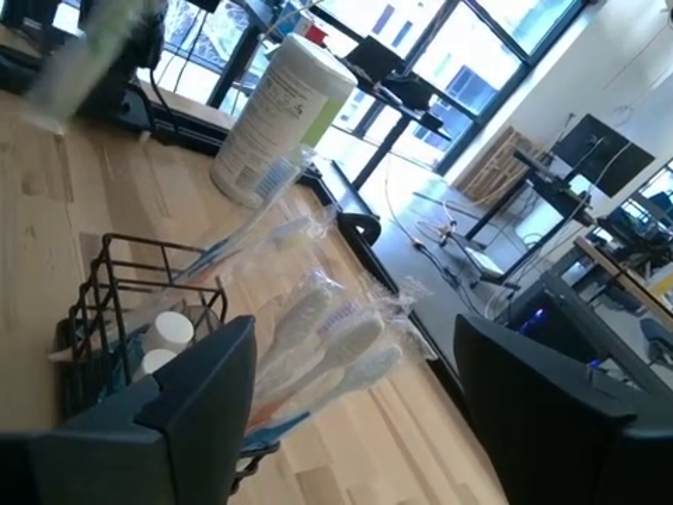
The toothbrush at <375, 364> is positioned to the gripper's right.
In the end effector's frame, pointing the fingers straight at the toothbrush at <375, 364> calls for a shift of 0.6 inches to the right and 2.7 inches down.
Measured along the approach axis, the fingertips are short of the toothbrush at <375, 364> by 3.4 inches.
